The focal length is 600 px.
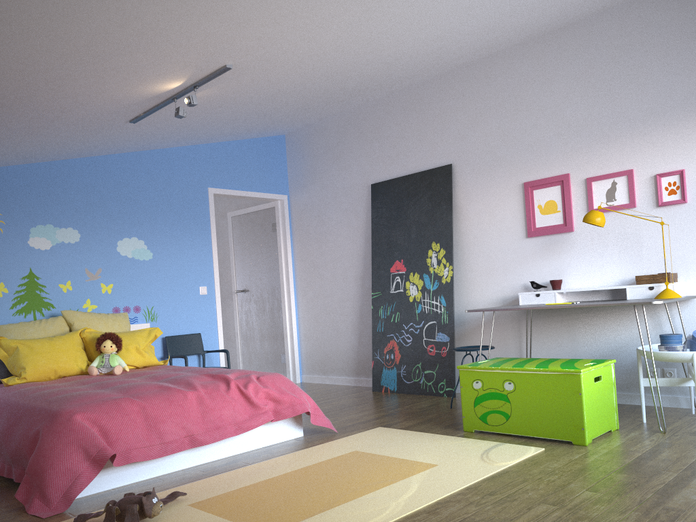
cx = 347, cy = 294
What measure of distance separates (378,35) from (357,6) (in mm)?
640

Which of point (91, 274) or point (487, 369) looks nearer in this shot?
point (487, 369)

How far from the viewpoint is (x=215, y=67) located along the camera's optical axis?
11.1 ft

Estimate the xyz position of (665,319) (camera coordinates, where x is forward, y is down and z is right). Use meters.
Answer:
(4.12, 0.17, 2.17)

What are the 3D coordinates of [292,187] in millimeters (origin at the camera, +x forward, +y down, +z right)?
(6811, -1202, -627)

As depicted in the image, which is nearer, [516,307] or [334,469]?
[334,469]

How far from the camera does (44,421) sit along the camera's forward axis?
308 centimetres

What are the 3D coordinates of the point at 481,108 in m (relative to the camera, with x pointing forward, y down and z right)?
(5.06, -1.56, 1.12)

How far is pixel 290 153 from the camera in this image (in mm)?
6814

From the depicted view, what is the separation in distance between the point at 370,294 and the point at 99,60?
3696mm

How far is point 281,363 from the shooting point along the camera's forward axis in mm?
6892

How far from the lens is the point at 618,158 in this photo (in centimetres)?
429

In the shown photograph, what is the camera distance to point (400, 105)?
567 centimetres

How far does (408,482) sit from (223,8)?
7.38ft

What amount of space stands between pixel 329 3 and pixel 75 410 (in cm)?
235

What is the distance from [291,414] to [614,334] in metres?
2.40

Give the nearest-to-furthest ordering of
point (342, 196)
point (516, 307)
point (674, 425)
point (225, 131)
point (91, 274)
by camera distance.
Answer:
point (674, 425), point (516, 307), point (91, 274), point (225, 131), point (342, 196)

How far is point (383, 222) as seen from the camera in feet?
19.0

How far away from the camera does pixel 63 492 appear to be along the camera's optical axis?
283 cm

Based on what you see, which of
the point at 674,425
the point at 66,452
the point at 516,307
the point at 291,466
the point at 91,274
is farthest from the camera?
the point at 91,274

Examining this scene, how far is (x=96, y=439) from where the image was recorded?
2942 mm

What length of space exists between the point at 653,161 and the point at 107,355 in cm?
413

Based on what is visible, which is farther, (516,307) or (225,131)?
(225,131)
